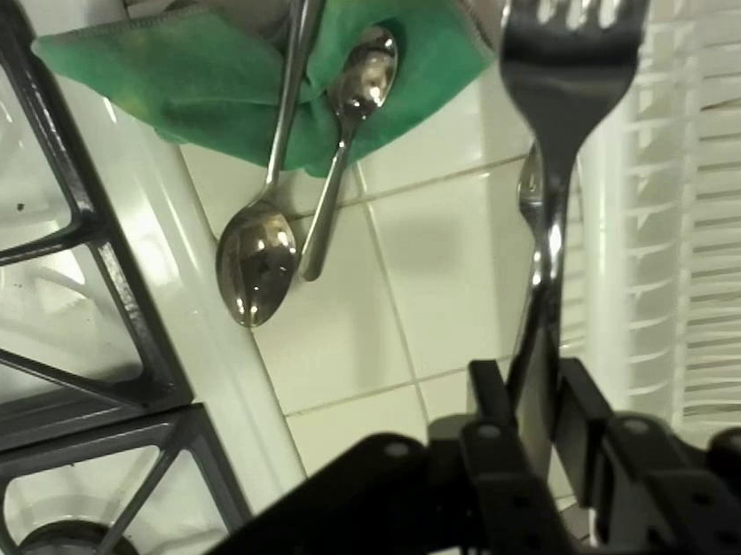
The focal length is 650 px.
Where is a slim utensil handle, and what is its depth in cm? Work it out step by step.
Pixel: (315, 249)
Edges: (308, 281), (343, 127)
Span in pixels = √((343 − 308)² + (281 − 127)²) = 158 px
True span ≈ 8.3 cm
Distance = focal length × true span / span in pixels = 650 × 8.3 / 158 = 34.1 cm
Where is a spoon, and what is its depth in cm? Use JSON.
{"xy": [358, 91], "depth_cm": 30.1}
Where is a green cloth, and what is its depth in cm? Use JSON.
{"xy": [181, 69], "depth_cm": 26.4}
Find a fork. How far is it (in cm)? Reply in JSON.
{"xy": [568, 63], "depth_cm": 13.5}
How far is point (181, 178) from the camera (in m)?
0.328
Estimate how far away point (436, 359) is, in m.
0.378
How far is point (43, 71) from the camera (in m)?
0.303
